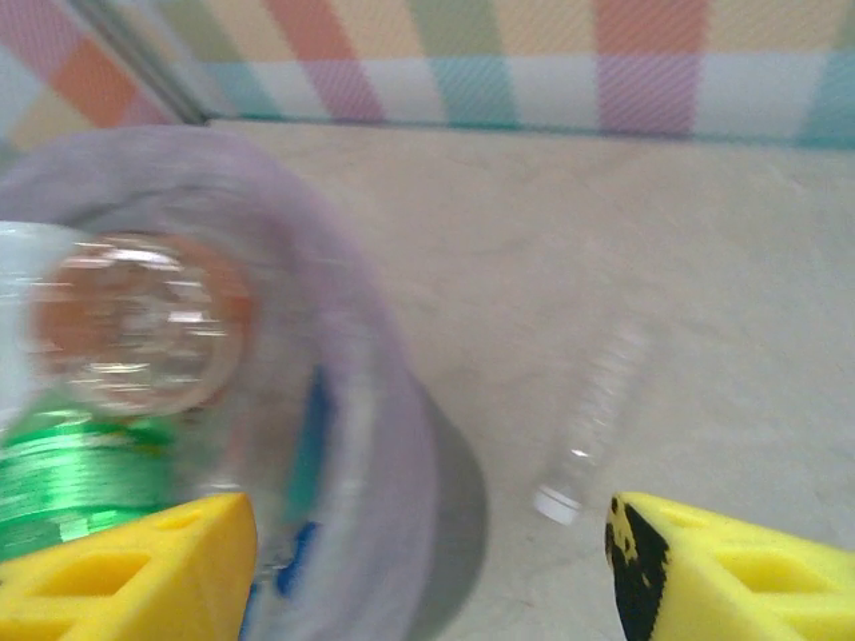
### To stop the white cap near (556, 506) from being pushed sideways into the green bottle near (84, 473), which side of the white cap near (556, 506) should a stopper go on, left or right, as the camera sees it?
left

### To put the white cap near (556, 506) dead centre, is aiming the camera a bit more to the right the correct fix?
yes

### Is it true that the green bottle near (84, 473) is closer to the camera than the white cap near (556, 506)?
yes

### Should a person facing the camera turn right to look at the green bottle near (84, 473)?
yes

